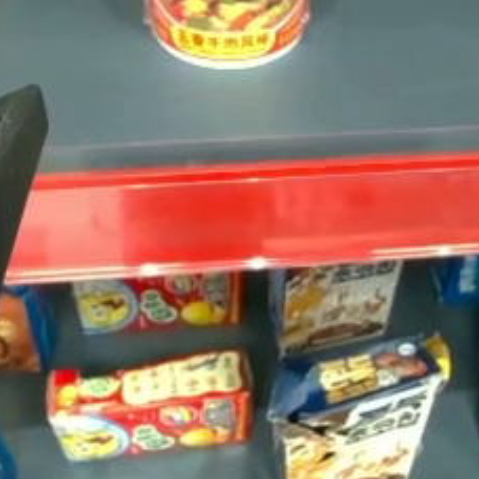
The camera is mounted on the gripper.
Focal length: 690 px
### Actual length of the cracker box at column 171, row 404, please.
14.7 centimetres

### What is the Euclidean distance between the grey shelf board at column 227, row 475 and the cracker box at column 171, row 404?
8.9 centimetres

### Please report the distance between the lens and the grey shelf board at column 227, row 475.
53.9 centimetres

### What depth would a depth sensor at the camera report for the cracker box at column 171, row 404?
50.2 centimetres

